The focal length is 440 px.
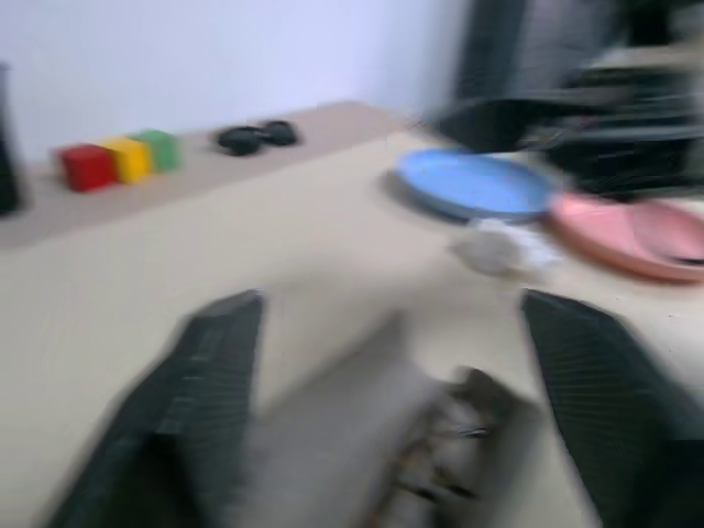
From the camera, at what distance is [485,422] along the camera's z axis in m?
0.247

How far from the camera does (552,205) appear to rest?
1.620 feet

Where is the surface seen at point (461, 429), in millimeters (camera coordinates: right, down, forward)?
(61, 92, 244)

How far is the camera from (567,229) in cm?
45.9

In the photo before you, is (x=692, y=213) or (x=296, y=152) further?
(x=296, y=152)

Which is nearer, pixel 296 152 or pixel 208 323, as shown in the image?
pixel 208 323

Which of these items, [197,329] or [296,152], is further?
[296,152]

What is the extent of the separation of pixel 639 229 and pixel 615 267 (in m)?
0.115

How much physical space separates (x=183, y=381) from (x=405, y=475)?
0.186m

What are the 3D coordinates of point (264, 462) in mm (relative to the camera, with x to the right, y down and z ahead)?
(-45, 100, 219)

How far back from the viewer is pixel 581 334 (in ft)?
0.257

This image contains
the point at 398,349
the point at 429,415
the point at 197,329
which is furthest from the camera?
the point at 398,349

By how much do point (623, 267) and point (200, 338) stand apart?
0.450m

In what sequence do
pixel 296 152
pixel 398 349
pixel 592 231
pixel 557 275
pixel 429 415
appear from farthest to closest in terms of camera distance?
pixel 296 152, pixel 592 231, pixel 557 275, pixel 398 349, pixel 429 415

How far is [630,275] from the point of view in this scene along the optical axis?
41.2cm

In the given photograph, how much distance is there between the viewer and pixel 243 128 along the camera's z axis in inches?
24.45

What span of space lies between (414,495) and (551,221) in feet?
1.250

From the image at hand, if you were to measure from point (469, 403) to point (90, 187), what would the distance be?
45.1 cm

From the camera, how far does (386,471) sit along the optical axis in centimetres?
22.0

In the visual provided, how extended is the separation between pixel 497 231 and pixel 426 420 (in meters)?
0.209

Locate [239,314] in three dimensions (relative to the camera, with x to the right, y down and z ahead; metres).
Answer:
(-0.022, 0.009, 0.084)

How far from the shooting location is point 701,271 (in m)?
0.392

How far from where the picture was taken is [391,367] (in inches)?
10.97
